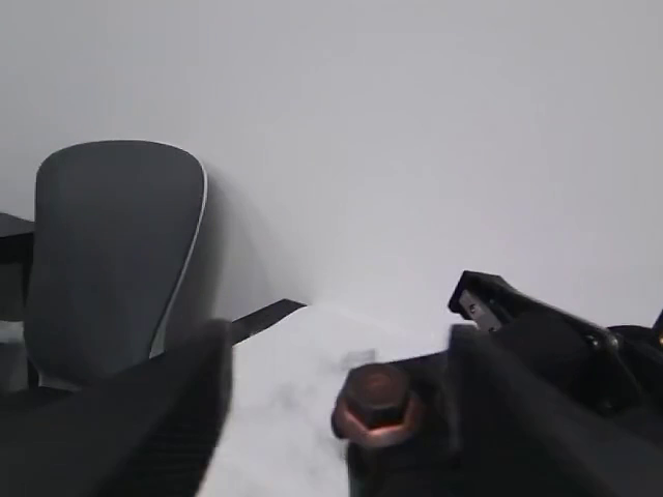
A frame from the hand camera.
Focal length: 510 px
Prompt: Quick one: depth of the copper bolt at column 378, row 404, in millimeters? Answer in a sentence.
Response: The copper bolt at column 378, row 404 is at a depth of 111 millimeters.

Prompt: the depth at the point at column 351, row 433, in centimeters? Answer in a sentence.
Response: The distance from the camera to the point at column 351, row 433 is 11.2 centimeters.

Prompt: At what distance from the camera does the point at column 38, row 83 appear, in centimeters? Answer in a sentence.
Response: Relative to the camera, the point at column 38, row 83 sits at a depth of 121.1 centimeters.

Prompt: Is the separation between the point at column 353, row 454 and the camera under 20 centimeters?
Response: yes

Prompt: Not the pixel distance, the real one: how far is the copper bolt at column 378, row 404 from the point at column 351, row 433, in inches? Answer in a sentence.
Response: A straight line from the copper bolt at column 378, row 404 to the point at column 351, row 433 would be 0.4 inches long.

